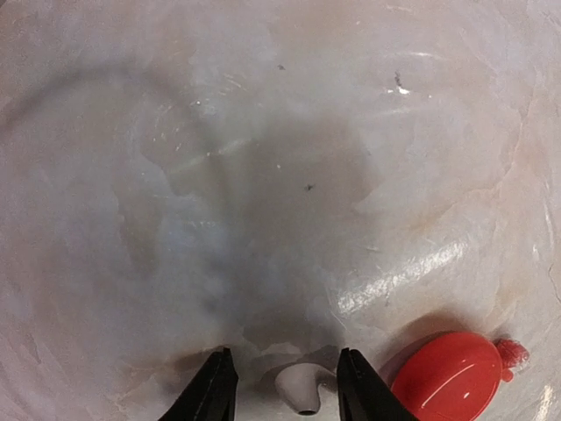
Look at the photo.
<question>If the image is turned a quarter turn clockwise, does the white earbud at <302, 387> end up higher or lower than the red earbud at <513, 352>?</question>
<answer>Higher.</answer>
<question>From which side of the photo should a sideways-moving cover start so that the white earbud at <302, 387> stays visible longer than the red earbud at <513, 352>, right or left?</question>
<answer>Right.</answer>
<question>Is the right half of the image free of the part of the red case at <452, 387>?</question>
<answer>No.</answer>
